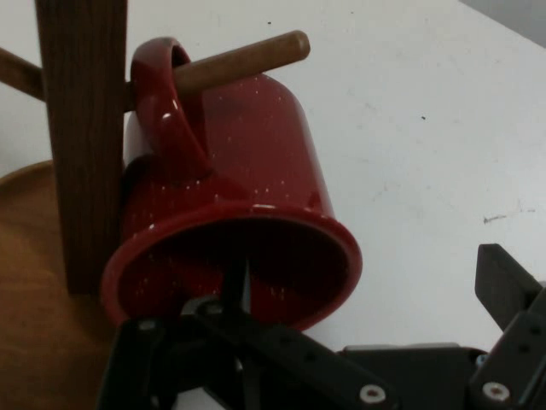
Of the peg at <243, 60> and the spot at pixel <412, 224>, which one is farther from the camera?
The spot at pixel <412, 224>

What's the distance between the peg at <243, 60> and the spot at pixel <412, 97>?
About 11.8 in

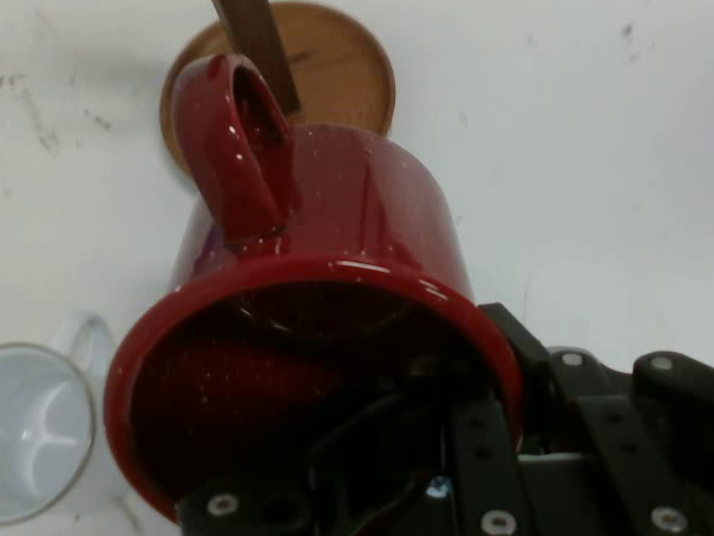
Of the spot at pixel <158, 86> and the spot at pixel <355, 240>, which one is farther from the camera?
The spot at pixel <158, 86>

What's the distance between the spot at pixel <355, 240> and the spot at pixel <652, 77>?
About 14.9 in

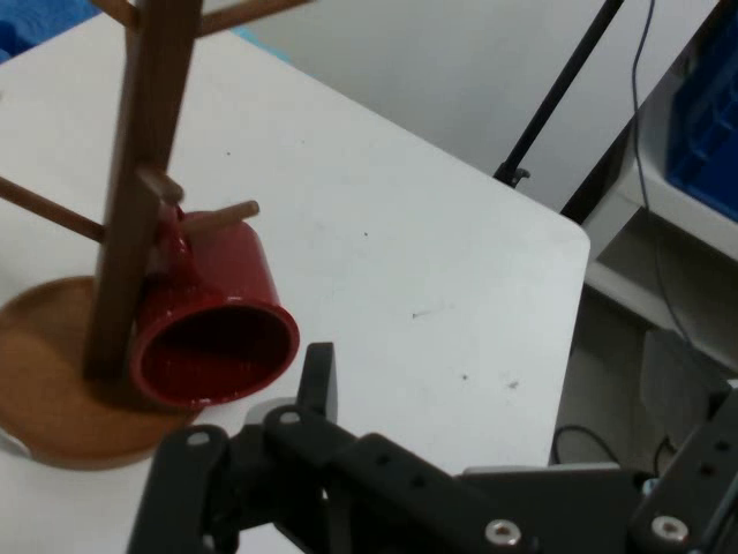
Of the red mug at <209, 335> and the spot at pixel <215, 68>, which one is farther from the camera?
The spot at pixel <215, 68>

What's the distance between the red mug at <209, 335> and the spot at pixel <266, 464>?
About 14.0 in

